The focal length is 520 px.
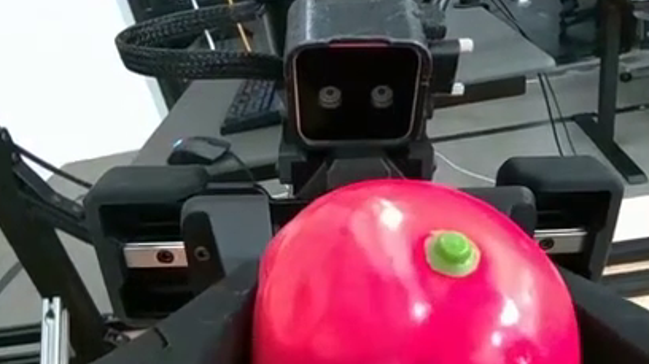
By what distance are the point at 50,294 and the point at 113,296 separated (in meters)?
0.45

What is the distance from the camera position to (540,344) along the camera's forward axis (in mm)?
69

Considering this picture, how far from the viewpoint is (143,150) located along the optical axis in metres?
1.02

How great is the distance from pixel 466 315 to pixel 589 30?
156.87 inches

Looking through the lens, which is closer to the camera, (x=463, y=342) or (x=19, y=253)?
(x=463, y=342)

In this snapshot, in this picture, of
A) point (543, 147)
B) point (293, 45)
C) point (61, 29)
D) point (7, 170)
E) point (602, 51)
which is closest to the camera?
point (293, 45)

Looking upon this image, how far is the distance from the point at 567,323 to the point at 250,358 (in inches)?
2.02

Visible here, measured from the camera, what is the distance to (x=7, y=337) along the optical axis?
0.67 metres

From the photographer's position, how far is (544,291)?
74 millimetres

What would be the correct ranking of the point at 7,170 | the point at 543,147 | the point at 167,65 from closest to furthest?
the point at 167,65 < the point at 7,170 < the point at 543,147

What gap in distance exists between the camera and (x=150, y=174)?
0.584 ft

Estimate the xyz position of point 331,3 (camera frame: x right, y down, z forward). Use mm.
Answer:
(3, -61, 176)

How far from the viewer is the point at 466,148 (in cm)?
280.5

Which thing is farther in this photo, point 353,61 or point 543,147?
point 543,147

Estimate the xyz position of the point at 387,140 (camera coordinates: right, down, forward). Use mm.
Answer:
(23, -15, 186)

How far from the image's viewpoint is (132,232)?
0.18 meters

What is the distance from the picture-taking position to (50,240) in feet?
1.77

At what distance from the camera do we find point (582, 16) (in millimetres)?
3413

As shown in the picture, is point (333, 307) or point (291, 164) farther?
point (291, 164)

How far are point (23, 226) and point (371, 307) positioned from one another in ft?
1.81

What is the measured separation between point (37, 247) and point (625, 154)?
2543mm

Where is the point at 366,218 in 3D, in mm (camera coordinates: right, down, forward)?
(7, 6, 79)

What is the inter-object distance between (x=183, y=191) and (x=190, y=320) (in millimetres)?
100
